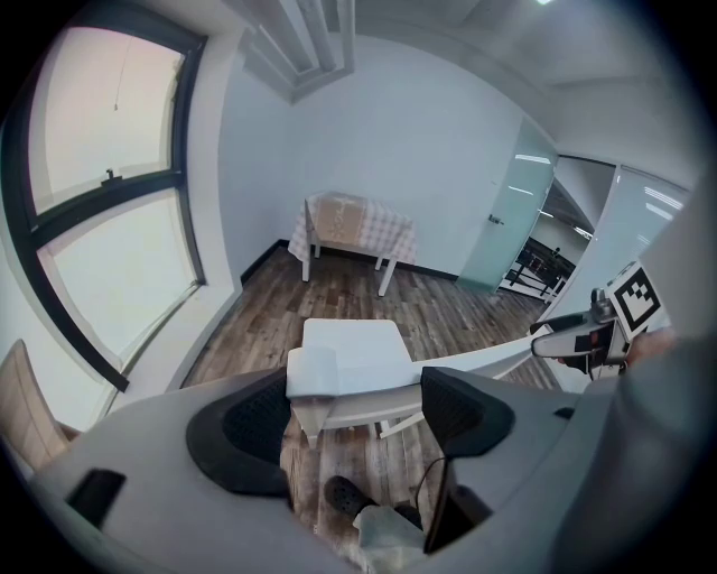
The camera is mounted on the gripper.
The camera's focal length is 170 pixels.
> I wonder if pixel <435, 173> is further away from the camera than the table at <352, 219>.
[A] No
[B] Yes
[B] Yes
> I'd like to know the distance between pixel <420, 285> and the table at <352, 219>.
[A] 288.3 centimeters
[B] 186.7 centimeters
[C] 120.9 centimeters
[C] 120.9 centimeters
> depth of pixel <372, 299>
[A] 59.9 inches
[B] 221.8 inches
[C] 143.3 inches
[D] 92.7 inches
[A] 59.9 inches
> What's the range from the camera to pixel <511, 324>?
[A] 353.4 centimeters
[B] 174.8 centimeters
[B] 174.8 centimeters
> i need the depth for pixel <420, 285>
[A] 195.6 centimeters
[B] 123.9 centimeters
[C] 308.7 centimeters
[A] 195.6 centimeters
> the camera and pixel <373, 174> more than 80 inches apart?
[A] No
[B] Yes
[A] No
